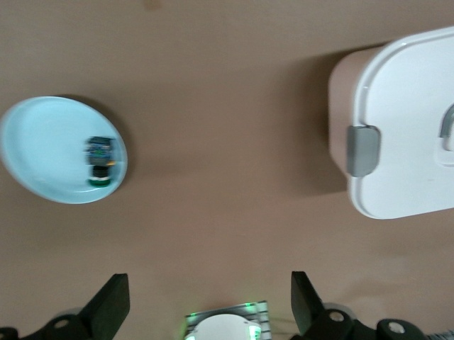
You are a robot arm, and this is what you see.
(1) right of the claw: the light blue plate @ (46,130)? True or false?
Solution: false
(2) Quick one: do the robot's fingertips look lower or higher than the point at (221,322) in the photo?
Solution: Higher.
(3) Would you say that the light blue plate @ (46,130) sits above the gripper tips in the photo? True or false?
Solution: True.
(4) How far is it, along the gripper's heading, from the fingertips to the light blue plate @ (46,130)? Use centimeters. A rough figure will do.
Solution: About 28 cm.
